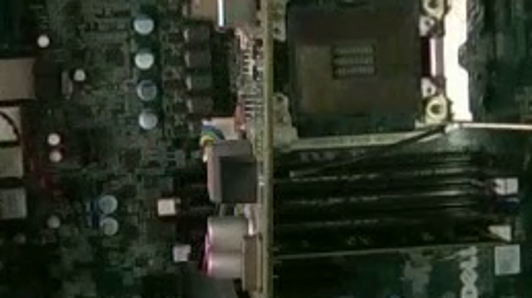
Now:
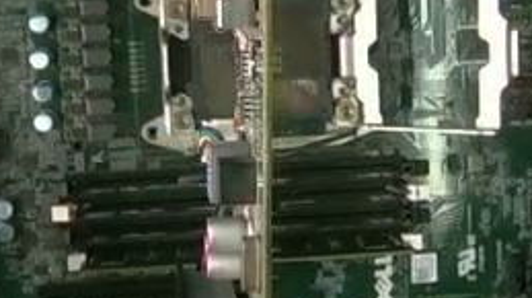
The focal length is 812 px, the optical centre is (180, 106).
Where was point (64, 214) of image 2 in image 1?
[170, 208]
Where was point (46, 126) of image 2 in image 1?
[150, 124]
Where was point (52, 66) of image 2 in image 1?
[155, 66]
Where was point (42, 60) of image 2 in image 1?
[147, 60]
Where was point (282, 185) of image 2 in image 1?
[371, 181]
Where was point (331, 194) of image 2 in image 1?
[420, 188]
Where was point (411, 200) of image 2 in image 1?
[499, 193]
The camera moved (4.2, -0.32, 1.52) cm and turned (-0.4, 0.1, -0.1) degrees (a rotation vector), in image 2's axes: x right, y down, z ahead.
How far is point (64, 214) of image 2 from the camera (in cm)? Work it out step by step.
In image 1: (170, 208)
Lens distortion: small
With the camera's turn undone = (170, 208) rotated by (0.4, -0.1, 0.1) degrees = (168, 202)
Shift in x = 168 − 64 = 104 px
Pixels from centre = 168 − 180 = -12 px
Depth = (focal length × move right − pixels from centre × move ahead) / shift = (812 × 4.2 − (-12) × 1.52) / 104 = (3410.4 − (-18.24)) / 104 = 3428.64 / 104 = 33.0 cm
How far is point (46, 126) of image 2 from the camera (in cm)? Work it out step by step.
In image 1: (150, 124)
Lens distortion: small
With the camera's turn undone = (150, 124) rotated by (0.4, -0.1, 0.1) degrees = (149, 118)
Shift in x = 149 − 46 = 103 px
Pixels from centre = 149 − 180 = -31 px
Depth = (focal length × move right − pixels from centre × move ahead) / shift = (812 × 4.2 − (-31) × 1.52) / 103 = (3410.4 − (-47.12)) / 103 = 3457.52 / 103 = 33.6 cm
